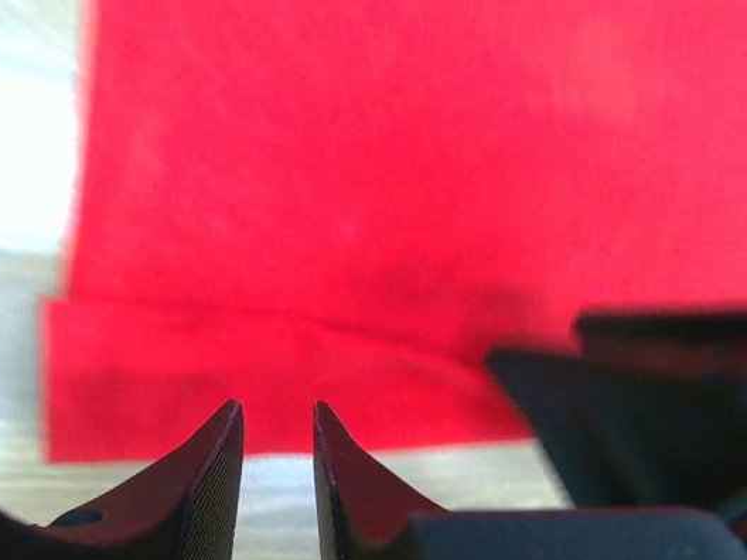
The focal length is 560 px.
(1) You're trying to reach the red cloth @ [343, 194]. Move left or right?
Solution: Measured against the claw, the red cloth @ [343, 194] lies right.
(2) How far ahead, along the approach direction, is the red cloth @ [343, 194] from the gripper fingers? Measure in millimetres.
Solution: Measured along the approach axis, the fingertips are short of the red cloth @ [343, 194] by 90mm.
